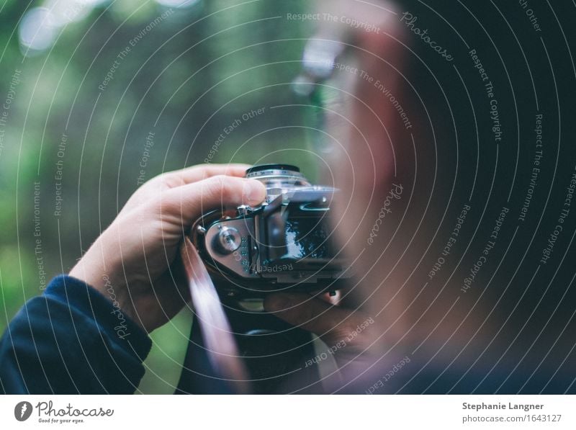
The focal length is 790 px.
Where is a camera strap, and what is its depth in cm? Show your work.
Position in the image: (214, 322)
Opposite edges: (185, 237), (240, 392)
Size in pixels = √((240 − 185)² + (392 − 237)²) = 164 px
Physical size ≈ 16.2 cm
Distance from the camera = focal length × physical size / size in pixels = 790 × 16.2 / 164 = 78.0 cm
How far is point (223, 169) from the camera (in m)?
0.803
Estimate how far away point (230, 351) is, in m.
0.776
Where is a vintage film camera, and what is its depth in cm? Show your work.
Position in the image: (273, 239)
Opposite edges: (202, 259), (329, 223)
Size in pixels = √((329 − 202)² + (259 − 223)²) = 132 px
Physical size ≈ 11.9 cm
Distance from the camera = focal length × physical size / size in pixels = 790 × 11.9 / 132 = 71.2 cm
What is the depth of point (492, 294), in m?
0.779
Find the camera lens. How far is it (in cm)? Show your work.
Position in the image: (272, 168)
Opposite edges: (246, 170), (298, 168)
Size in pixels = √((298 − 246)² + (170 − 168)²) = 52 px
Physical size ≈ 4.9 cm
Distance from the camera = focal length × physical size / size in pixels = 790 × 4.9 / 52 = 74.4 cm
